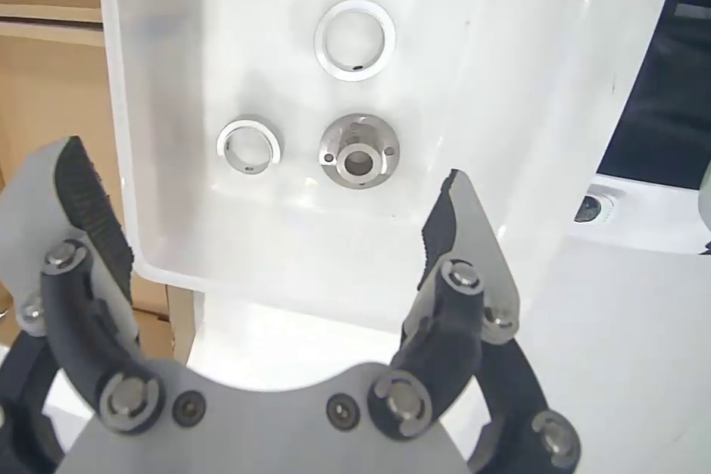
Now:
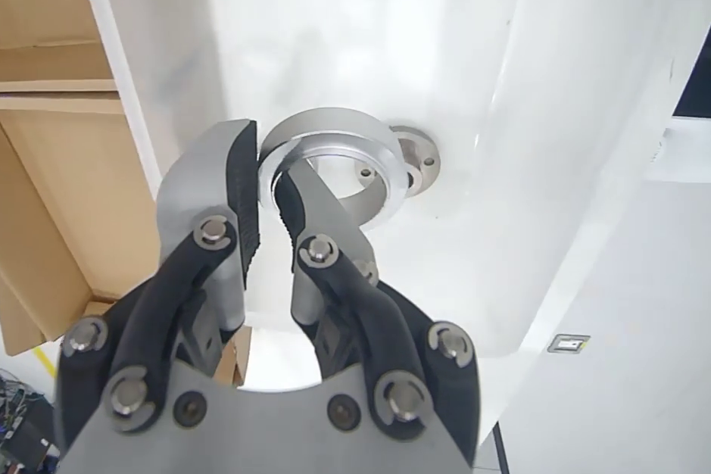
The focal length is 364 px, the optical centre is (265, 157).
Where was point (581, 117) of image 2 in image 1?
[531, 121]
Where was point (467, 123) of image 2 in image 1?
[427, 117]
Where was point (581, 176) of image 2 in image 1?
[530, 182]
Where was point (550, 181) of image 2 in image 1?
[502, 185]
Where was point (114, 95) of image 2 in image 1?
[99, 27]
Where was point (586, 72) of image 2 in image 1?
[536, 76]
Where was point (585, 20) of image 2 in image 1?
[536, 26]
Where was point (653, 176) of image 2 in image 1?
[606, 237]
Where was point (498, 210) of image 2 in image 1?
hidden
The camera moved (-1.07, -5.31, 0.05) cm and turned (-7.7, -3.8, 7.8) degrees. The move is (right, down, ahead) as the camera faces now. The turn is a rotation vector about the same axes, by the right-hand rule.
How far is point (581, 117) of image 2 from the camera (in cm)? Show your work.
Match in image 1: (531, 121)
Lens distortion: too large to triangulate
Depth ≈ 21.1 cm
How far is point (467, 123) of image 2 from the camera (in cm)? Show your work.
Match in image 1: (427, 117)
Lens distortion: small
Without the rotation = (427, 117) rotated by (7.7, 3.8, -7.8) degrees = (451, 39)
Shift in y = 39 − 123 = -84 px
Pixels from centre = 39 − 157 = -118 px
Depth = (focal length × move down − pixels from centre × move ahead) ÷ shift = (364 × (-5.31) − (-118) × 0.05) ÷ (-84) = (-1932.84 − (-5.9)) ÷ (-84) = -1926.94 ÷ (-84) = 22.9 cm
